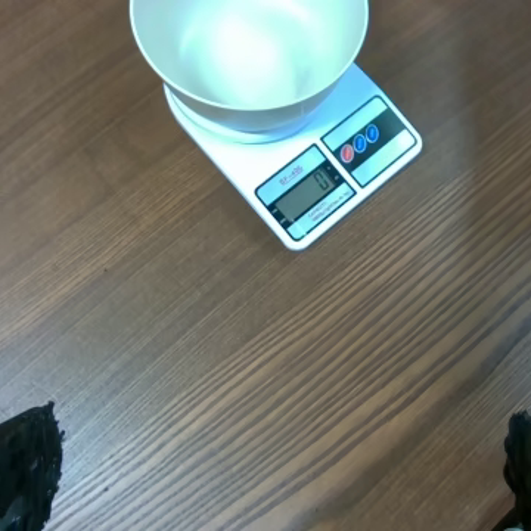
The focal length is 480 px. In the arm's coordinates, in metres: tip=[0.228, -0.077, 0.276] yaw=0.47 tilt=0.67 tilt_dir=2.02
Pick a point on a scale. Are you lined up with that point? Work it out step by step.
Scale: pixel (307, 170)
Where the gripper would land if lowered vertically: (286, 388)
Offset right in the image ≈ 0.015 m
Offset up in the image ≈ 0.175 m
Image right, in the arm's axes = (cos(yaw), sin(yaw)) = (cos(0.47), sin(0.47)) = (0.892, 0.453)
Image up, in the arm's axes = (-sin(yaw), cos(yaw)) = (-0.453, 0.892)
Move = offset right × image right + offset up × image up = 0.015 × (0.892, 0.453) + 0.175 × (-0.453, 0.892) = (-0.066, 0.163) m
Target = tip + move = (0.228, -0.077) + (-0.066, 0.163) = (0.162, 0.086) m
Length of the move = √((-0.066)² + 0.163²) = 0.176 m
Lined up (within 0.02 m)? 0.176 ≥ 0.02, so no
